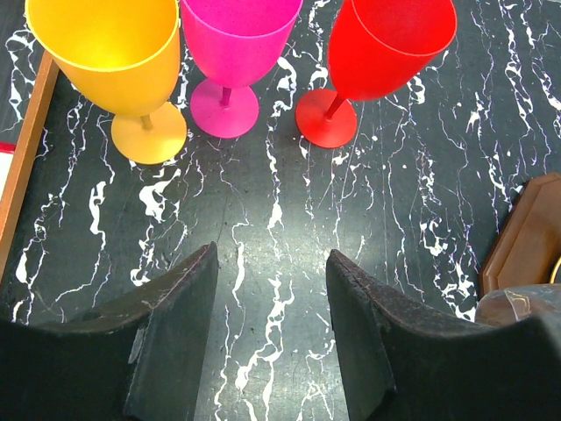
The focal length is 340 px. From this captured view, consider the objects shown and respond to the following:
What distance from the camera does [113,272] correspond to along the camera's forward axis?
1.060 feet

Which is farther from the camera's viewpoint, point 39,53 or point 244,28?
point 39,53

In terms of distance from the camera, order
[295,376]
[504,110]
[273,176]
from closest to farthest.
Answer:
1. [295,376]
2. [273,176]
3. [504,110]

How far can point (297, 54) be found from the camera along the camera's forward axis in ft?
1.345

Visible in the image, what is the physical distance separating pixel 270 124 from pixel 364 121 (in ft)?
0.376

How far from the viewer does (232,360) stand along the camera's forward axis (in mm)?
328

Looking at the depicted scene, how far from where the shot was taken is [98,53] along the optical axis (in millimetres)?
262

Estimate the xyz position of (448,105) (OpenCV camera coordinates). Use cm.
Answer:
(22.4, -13.8, 43.9)

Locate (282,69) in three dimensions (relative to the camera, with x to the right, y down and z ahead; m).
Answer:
(0.010, -0.168, 0.402)

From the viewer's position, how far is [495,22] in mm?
485

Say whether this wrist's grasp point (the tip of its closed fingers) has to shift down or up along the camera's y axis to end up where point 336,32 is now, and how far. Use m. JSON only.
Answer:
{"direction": "up", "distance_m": 0.158}

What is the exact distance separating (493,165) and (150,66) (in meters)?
0.421

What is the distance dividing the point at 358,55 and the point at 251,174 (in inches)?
6.43

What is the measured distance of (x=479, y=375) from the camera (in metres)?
0.043

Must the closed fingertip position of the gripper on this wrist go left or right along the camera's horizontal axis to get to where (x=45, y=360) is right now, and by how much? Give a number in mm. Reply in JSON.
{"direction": "left", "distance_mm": 28}

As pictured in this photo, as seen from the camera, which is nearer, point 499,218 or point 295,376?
point 295,376

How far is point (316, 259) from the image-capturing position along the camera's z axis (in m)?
0.363

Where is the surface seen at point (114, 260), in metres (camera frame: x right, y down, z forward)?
(-0.152, 0.045, 0.325)

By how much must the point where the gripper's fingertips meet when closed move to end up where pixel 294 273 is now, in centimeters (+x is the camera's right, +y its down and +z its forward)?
(2.3, 4.3, 20.7)

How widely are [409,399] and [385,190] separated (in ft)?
1.161

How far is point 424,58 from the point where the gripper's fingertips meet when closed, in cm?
19.0

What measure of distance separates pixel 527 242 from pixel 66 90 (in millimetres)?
538

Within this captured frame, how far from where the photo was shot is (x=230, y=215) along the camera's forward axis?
355 millimetres

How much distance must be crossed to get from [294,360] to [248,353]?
0.047m

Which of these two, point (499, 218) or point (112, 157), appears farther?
point (499, 218)

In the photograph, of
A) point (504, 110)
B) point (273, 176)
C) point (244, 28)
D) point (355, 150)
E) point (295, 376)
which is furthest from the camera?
point (504, 110)

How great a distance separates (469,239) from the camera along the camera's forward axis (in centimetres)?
40.4
